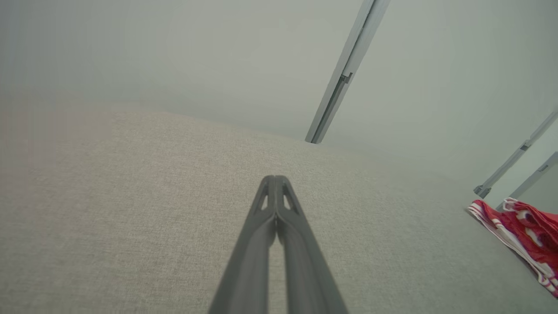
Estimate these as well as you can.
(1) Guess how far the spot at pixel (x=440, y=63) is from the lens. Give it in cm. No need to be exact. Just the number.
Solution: 71
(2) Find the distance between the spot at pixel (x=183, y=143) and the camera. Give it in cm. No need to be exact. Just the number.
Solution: 31
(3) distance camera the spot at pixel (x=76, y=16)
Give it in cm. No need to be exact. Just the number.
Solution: 49
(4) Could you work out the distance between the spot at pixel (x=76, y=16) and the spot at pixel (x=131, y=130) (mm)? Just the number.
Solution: 460
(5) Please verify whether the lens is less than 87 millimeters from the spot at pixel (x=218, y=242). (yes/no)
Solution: no
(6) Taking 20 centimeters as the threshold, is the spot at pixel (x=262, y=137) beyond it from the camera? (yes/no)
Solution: yes
